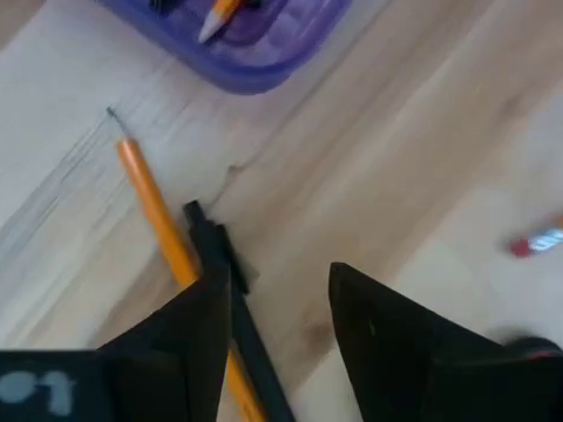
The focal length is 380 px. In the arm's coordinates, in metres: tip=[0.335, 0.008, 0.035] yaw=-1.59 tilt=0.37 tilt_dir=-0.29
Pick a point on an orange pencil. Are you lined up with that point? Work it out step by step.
Orange pencil: pixel (127, 147)
Going straight down, the gripper lands at: (263, 262)
Offset right in the image ≈ -0.053 m
Offset up in the image ≈ 0.045 m
Image right, in the arm's axes = (cos(yaw), sin(yaw)) = (cos(-1.59), sin(-1.59)) = (-0.019, -1.000)
Image up, in the arm's axes = (-sin(yaw), cos(yaw)) = (1.000, -0.019)
Move = offset right × image right + offset up × image up = -0.053 × (-0.019, -1.000) + 0.045 × (1.000, -0.019) = (0.046, 0.052) m
New position = tip + move = (0.335, 0.008) + (0.046, 0.052) = (0.381, 0.060) m
Distance to move = √(0.046² + 0.052²) = 0.069 m
Lined up (within 0.02 m)? 0.069 ≥ 0.02, so no
